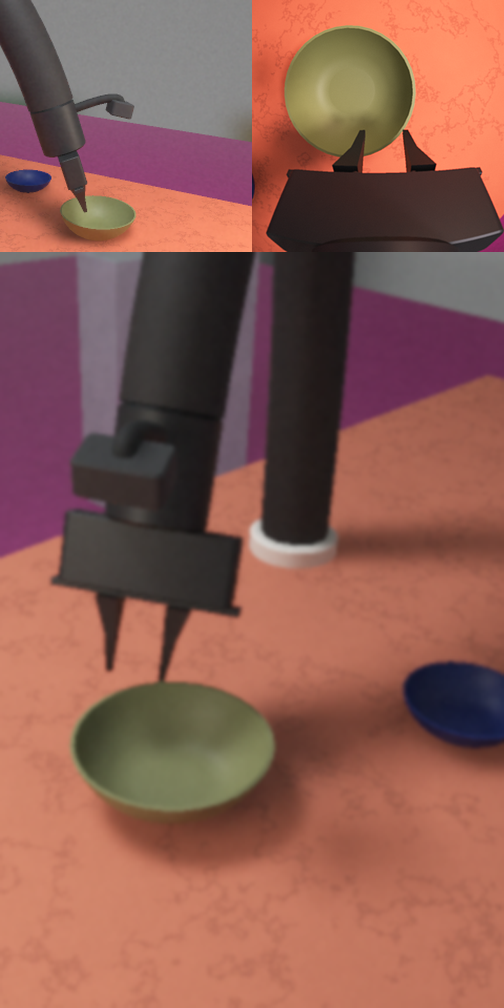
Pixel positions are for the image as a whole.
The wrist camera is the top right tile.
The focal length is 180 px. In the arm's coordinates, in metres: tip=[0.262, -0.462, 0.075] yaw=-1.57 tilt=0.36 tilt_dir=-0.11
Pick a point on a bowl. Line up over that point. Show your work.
Bowl: at (350, 90)
Going straight down, the gripper lands at: (381, 119)
Error right in the image ≈ -0.037 m
Error up in the image ≈ 0.034 m
Image right, in the arm's axes = (cos(yaw), sin(yaw)) = (cos(-1.57), sin(-1.57)) = (0.001, -1.000)
Image up, in the arm's axes = (-sin(yaw), cos(yaw)) = (1.000, 0.001)
Move = error right · image right + error up · image up = -0.037 · (0.001, -1.000) + 0.034 · (1.000, 0.001) = (0.034, 0.037) m
Target = tip + move = (0.262, -0.462) + (0.034, 0.037) = (0.296, -0.425) m
Distance to move = √(0.034² + 0.037²) = 0.050 m
Lined up to begin with (within 0.02 m)? 0.050 ≥ 0.02, so no
